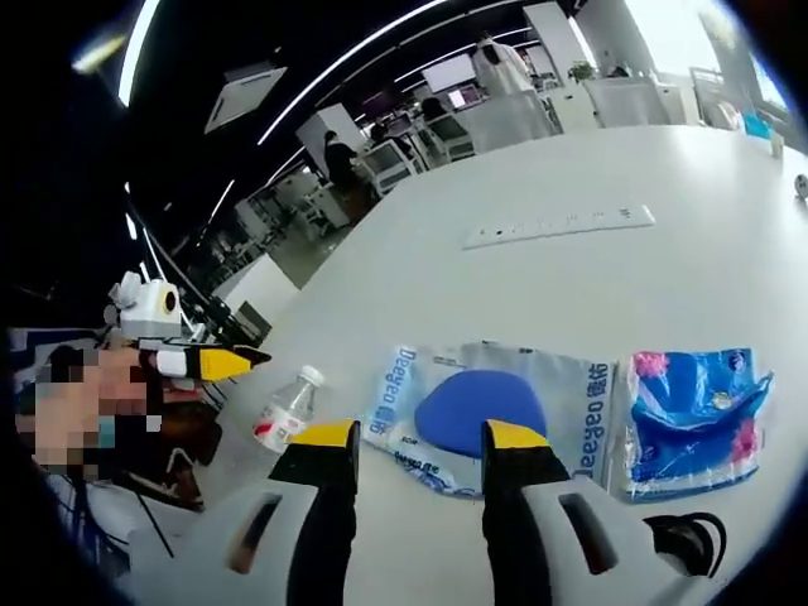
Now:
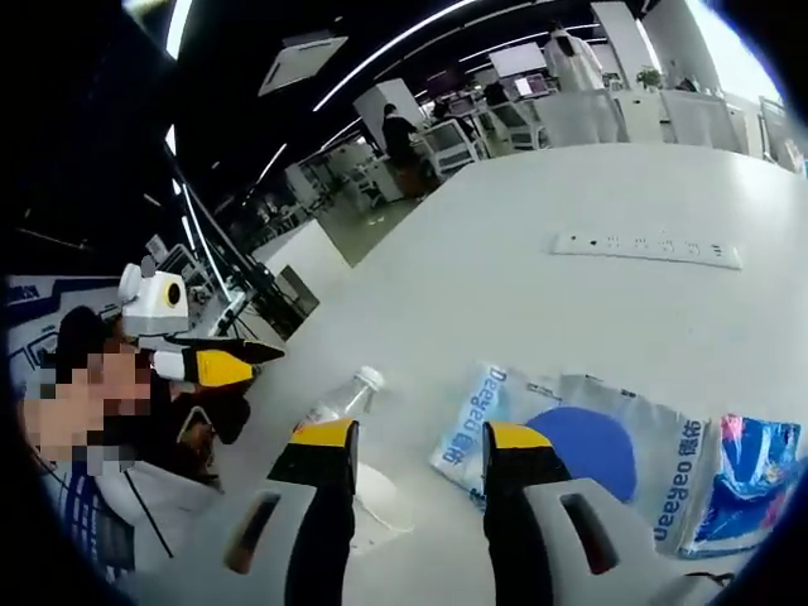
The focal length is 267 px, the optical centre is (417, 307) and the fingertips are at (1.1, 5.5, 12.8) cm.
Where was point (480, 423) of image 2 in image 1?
[397, 396]
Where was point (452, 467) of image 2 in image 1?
[378, 437]
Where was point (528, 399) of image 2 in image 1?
[435, 370]
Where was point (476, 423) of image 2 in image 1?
[393, 396]
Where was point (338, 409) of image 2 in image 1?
[286, 405]
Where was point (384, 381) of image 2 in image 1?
[323, 378]
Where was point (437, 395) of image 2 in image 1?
[364, 381]
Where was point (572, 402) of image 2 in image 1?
[475, 366]
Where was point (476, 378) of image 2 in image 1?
[391, 359]
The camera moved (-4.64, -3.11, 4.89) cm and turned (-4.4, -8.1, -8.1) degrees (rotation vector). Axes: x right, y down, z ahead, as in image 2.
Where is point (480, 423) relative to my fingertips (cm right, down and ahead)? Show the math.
In image 1: (397, 396)
Lens distortion: too large to triangulate
Estimated depth ≈ 20.1 cm
Right of the camera ≈ 5.2 cm
Down from the camera ≈ 9.6 cm
Offset = (right, down, depth) - fingertips = (5.2, 9.6, 20.1) - (1.1, 5.5, 12.8) = (4.1, 4.1, 7.3) cm
Between the fingers? no
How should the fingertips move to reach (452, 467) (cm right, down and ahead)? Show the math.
In image 1: (378, 437)
Lens distortion: too large to triangulate
Estimated depth ≈ 18.4 cm
Right of the camera ≈ 2.8 cm
Down from the camera ≈ 12.8 cm
Offset = (right, down, depth) - fingertips = (2.8, 12.8, 18.4) - (1.1, 5.5, 12.8) = (1.7, 7.3, 5.6) cm
Between the fingers? no
